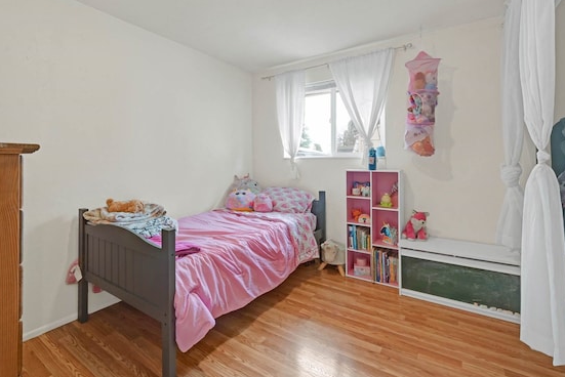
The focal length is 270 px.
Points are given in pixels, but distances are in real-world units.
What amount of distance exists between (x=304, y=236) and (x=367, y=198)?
30.6 inches

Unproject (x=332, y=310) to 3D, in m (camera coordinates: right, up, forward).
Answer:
(0.41, -1.00, 2.30)

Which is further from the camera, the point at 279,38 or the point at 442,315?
the point at 279,38

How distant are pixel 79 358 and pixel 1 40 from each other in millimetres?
2103

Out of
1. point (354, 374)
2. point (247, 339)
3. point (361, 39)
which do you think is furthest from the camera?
point (361, 39)

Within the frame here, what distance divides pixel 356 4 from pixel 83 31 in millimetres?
2187

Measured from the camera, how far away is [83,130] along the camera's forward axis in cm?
210

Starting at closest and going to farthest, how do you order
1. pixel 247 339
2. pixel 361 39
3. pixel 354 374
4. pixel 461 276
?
1. pixel 354 374
2. pixel 247 339
3. pixel 461 276
4. pixel 361 39

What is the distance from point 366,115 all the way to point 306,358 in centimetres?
233

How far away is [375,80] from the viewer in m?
2.85

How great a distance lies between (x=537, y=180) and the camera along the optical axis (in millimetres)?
1564

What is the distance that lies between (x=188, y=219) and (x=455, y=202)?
2.63m

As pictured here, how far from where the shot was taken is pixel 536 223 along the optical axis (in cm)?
155

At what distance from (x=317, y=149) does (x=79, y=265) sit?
265 centimetres

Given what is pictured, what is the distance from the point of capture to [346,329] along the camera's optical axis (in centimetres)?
205

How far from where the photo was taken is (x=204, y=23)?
2.39 metres

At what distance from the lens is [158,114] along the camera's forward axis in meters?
2.63

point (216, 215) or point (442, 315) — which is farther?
point (216, 215)

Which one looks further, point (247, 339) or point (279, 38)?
point (279, 38)

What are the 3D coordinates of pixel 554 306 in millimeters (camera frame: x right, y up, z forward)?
(1368, -593, 1451)

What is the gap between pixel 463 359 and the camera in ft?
5.77

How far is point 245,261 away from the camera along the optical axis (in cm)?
213

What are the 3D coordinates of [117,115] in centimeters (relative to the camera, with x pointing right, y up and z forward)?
(-145, 64, 231)
